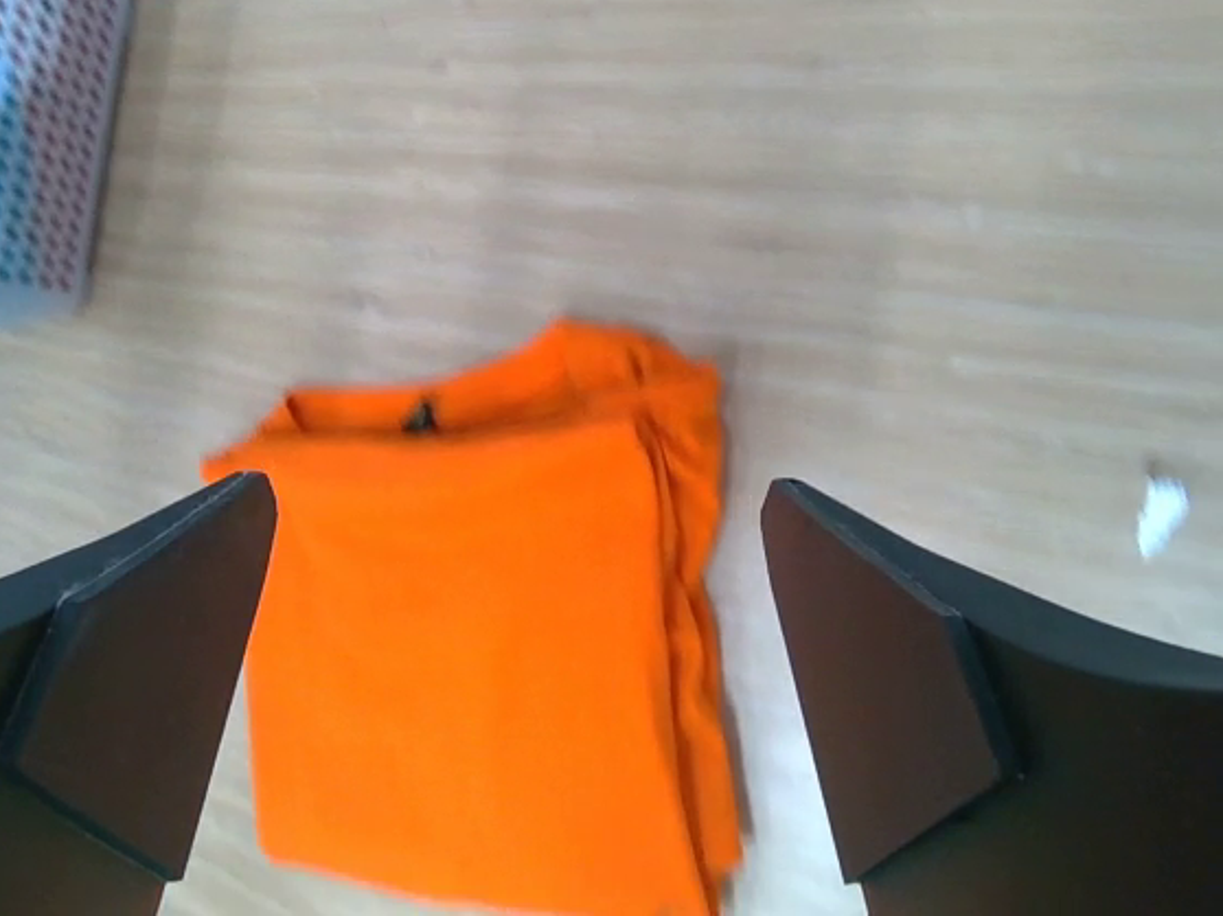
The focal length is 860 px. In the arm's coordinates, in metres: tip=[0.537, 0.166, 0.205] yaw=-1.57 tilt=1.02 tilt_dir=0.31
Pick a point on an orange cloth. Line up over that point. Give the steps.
Orange cloth: at (483, 662)
Where the gripper would land: (741, 475)
Offset right in the image ≈ -0.097 m
Offset up in the image ≈ -0.075 m
Image right, in the arm's axes = (cos(yaw), sin(yaw)) = (cos(-1.57), sin(-1.57)) = (0.001, -1.000)
Image up, in the arm's axes = (-sin(yaw), cos(yaw)) = (1.000, 0.001)
Move = offset right × image right + offset up × image up = -0.097 × (0.001, -1.000) + (-0.075) × (1.000, 0.001) = (-0.075, 0.097) m
New position = tip + move = (0.537, 0.166) + (-0.075, 0.097) = (0.462, 0.263) m
Length of the move = √((-0.075)² + 0.097²) = 0.123 m
Lined up before the move (within 0.02 m)? 0.123 ≥ 0.02, so no
